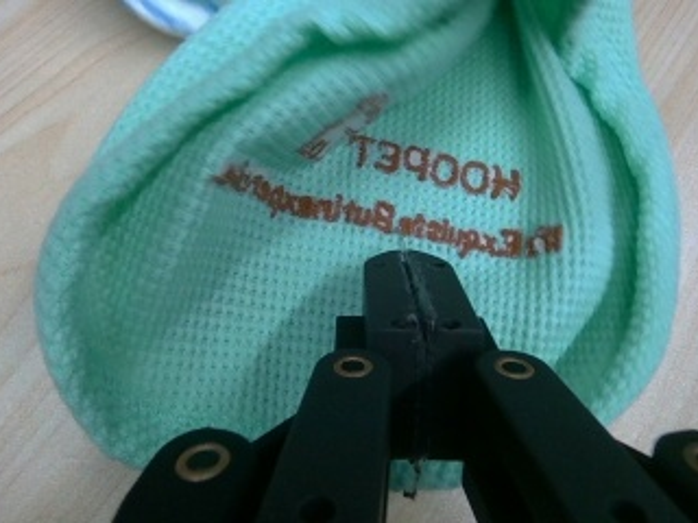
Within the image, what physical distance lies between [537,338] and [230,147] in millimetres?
70

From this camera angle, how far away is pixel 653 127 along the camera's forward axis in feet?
0.34

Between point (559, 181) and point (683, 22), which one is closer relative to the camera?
point (559, 181)

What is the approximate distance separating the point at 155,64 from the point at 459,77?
0.262 feet

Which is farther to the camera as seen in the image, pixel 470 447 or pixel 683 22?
pixel 683 22

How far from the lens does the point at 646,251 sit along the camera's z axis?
0.311 ft

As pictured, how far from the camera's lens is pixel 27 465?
0.10 m

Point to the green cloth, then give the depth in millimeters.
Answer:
(260, 271), 93 millimeters

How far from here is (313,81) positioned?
9.3 cm

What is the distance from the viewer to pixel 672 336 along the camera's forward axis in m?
0.12

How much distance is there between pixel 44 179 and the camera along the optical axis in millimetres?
117

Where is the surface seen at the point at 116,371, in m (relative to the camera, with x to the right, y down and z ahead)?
(-0.042, 0.020, 0.087)

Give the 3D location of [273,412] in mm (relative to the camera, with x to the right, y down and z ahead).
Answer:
(-14, 28, 89)

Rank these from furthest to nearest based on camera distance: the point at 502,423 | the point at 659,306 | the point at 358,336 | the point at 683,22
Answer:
the point at 683,22 → the point at 659,306 → the point at 358,336 → the point at 502,423

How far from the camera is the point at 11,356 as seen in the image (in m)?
0.11

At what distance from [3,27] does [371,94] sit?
0.342 feet

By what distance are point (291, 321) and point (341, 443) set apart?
0.04 metres

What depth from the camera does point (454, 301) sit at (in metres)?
0.08
